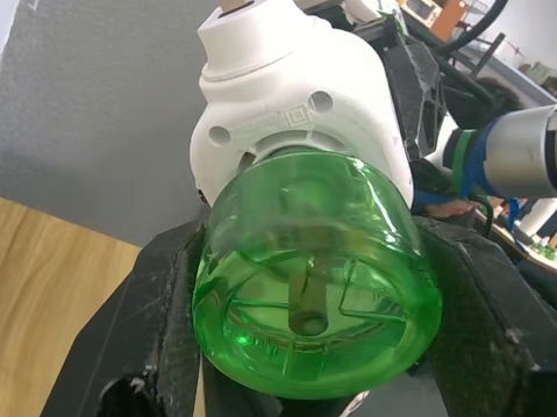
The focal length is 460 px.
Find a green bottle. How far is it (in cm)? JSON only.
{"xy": [318, 299], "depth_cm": 7.9}
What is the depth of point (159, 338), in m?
0.061
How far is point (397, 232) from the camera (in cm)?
7.7
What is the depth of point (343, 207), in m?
0.079
